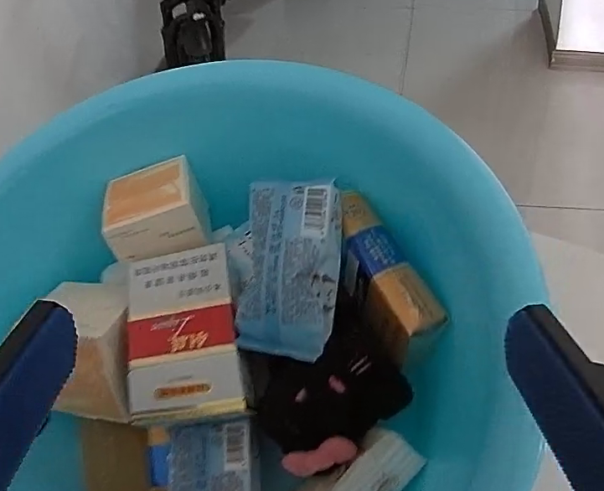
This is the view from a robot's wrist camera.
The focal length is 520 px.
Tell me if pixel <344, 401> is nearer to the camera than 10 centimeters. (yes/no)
no

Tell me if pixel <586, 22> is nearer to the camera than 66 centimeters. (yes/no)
no

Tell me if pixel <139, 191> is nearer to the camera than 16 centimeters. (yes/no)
no

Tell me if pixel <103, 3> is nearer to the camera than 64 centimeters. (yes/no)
no

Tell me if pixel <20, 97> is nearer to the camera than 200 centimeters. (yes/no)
yes

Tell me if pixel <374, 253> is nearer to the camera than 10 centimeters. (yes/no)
no

